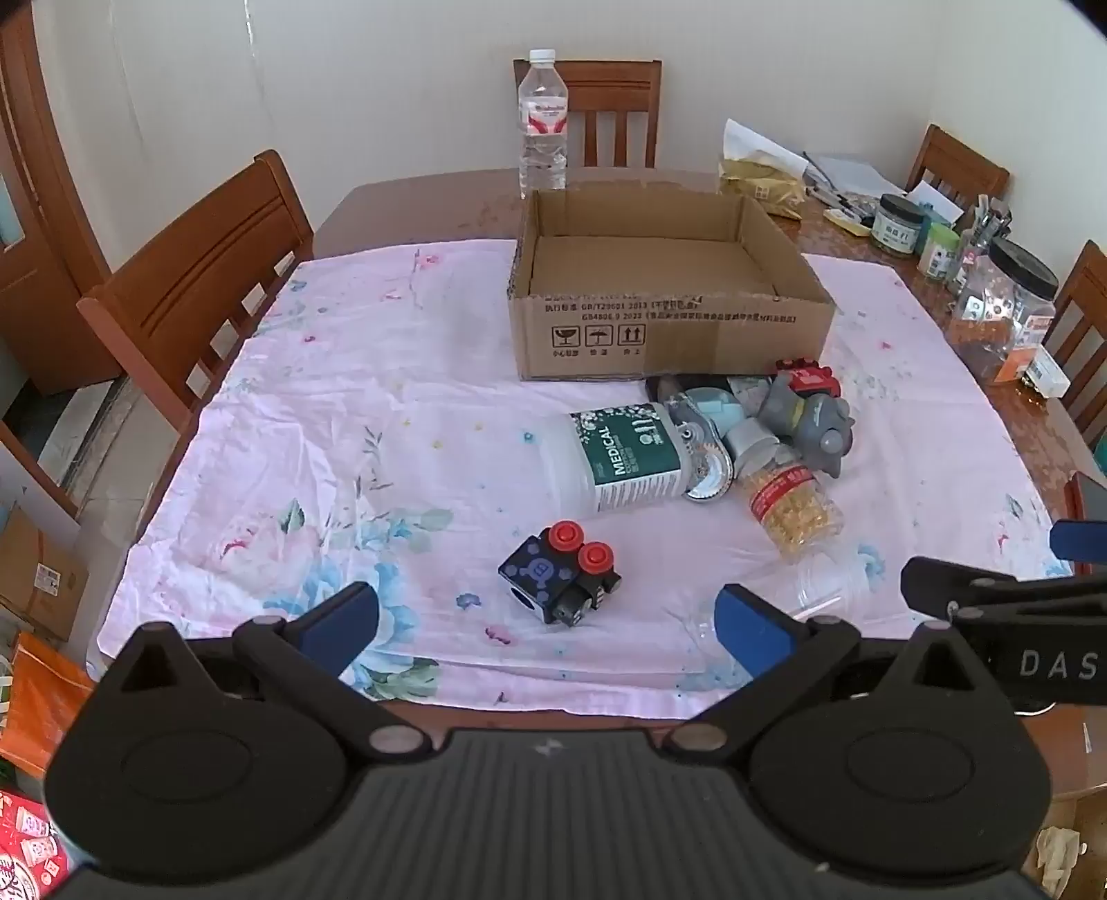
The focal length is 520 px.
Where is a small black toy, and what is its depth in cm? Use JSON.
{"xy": [555, 573], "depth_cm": 26.8}
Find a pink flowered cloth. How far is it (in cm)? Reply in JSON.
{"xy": [367, 435], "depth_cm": 36.6}
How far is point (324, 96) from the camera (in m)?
1.09
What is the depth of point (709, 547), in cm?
30.4
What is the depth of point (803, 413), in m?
0.32
